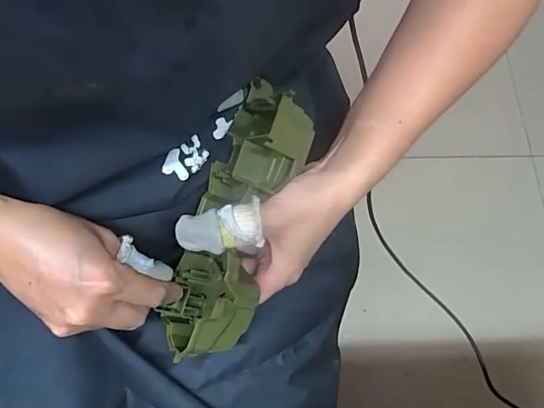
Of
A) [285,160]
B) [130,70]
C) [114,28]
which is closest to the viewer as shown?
[114,28]

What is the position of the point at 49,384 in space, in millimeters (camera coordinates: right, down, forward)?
(-168, 137, 323)

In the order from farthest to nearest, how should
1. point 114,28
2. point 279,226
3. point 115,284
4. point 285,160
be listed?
point 285,160 > point 279,226 > point 115,284 > point 114,28

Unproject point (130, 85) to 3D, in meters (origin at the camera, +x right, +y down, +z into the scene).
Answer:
(-0.068, -0.057, 0.208)

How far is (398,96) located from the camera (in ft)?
0.97

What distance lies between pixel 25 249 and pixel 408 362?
0.96 metres

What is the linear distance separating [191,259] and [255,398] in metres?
0.11

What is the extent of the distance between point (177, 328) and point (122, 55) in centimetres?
18.5

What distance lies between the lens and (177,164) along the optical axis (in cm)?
29.2

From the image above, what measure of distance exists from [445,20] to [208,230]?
0.20m

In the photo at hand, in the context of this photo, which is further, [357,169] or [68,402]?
[68,402]

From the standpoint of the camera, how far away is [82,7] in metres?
0.17

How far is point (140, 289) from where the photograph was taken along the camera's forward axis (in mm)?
252

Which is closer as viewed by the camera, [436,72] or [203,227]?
[203,227]

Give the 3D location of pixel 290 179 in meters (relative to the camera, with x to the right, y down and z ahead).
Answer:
(0.012, -0.016, 0.287)

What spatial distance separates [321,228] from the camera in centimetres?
28.9

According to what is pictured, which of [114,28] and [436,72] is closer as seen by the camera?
[114,28]

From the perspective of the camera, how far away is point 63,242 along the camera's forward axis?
0.788ft

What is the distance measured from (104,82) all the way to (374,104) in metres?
0.18

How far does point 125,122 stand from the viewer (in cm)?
23.4

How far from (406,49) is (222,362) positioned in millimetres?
251

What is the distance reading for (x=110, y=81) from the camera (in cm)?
20.2

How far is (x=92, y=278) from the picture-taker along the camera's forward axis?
0.768ft
